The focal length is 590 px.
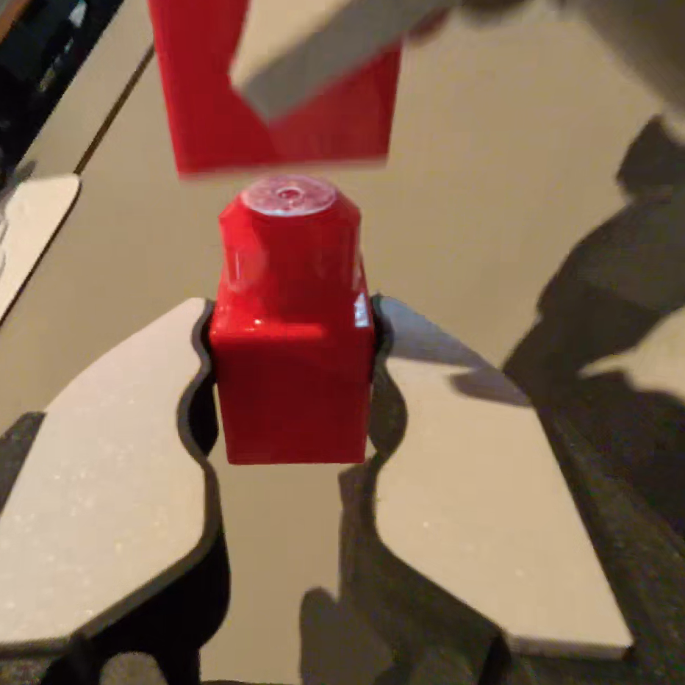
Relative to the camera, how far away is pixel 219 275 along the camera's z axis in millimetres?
280

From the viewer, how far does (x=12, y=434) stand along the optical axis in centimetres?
8.5

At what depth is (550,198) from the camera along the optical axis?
7.64 inches

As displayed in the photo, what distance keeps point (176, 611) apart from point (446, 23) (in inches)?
10.68

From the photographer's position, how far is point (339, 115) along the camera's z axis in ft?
0.26

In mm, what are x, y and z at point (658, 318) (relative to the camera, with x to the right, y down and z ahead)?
(78, -6, 157)

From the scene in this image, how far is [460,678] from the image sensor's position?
0.06m

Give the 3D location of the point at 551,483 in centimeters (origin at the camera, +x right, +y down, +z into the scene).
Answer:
(2.9, 2.0, 8.5)

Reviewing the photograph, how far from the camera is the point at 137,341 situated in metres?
0.11

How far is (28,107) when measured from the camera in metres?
1.99

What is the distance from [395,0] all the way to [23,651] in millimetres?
75

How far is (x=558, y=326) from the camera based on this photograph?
17.1cm

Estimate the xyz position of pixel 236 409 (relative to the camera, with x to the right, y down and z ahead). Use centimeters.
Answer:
(-2.2, 1.4, 11.8)

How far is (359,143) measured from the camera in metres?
0.08
